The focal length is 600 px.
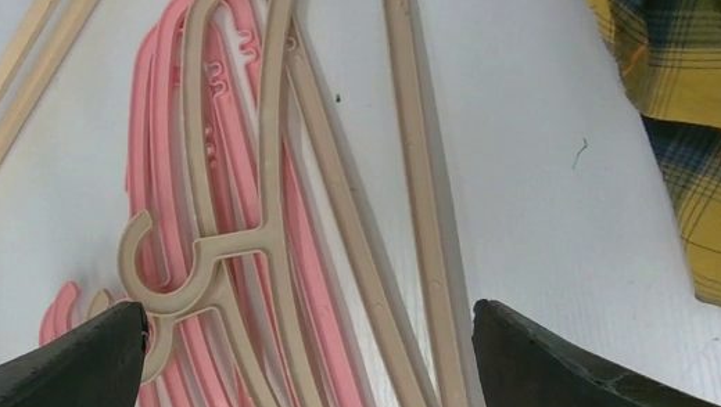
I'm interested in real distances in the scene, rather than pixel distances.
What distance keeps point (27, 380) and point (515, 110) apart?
302 mm

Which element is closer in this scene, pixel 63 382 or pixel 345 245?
pixel 63 382

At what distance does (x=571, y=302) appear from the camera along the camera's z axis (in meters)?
0.325

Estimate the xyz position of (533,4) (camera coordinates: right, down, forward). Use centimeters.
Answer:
(9.4, -10.9, 34.5)

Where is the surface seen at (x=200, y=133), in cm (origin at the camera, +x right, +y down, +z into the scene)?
(-11.0, -4.8, 40.8)

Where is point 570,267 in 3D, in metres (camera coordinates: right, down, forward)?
(0.111, 0.035, 0.327)

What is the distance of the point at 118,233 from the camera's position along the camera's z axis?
1.511 ft

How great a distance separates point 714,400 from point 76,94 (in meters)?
0.489

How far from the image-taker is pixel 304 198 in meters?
0.387

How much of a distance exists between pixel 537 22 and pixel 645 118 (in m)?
0.079

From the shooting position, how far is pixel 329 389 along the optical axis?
0.370 metres

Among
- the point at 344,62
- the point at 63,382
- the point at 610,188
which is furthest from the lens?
the point at 344,62

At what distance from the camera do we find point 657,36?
0.315 metres

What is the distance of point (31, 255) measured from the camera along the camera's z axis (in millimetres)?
501

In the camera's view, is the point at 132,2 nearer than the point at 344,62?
No

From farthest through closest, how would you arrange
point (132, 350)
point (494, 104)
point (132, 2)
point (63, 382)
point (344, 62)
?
point (132, 2), point (344, 62), point (494, 104), point (132, 350), point (63, 382)

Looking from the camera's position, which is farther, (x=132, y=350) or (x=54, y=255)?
(x=54, y=255)

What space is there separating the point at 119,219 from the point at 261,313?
6.12 inches

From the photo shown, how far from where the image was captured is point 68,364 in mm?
98

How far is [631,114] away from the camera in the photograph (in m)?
0.322

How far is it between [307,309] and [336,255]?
0.128ft

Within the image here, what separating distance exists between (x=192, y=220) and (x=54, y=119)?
0.594 ft

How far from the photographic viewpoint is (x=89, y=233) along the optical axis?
474 millimetres
